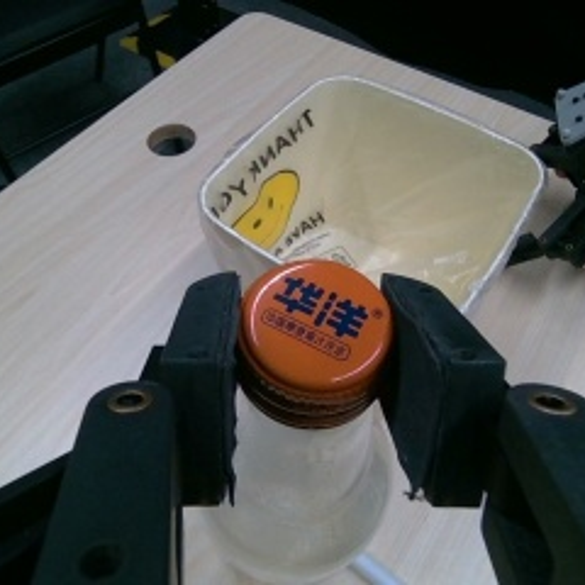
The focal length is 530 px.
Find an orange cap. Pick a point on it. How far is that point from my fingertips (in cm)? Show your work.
Where the fingertips would meet: pixel (310, 327), depth ≈ 11.4 cm
Orange cap: pixel (313, 340), depth ≈ 9.0 cm
Forward = object depth − fingertip depth = 9.0 − 11.4 = -2.4 cm
Right of the fingertips ≈ -0.2 cm
Down from the fingertips ≈ 0.1 cm
Distance = √(forward² + right² + down²) = √((-2.4)² + (-0.2)² + 0.1²) = 2.4 cm
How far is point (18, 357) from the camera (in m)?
0.40
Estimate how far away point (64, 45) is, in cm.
108.9
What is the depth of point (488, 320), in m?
0.41
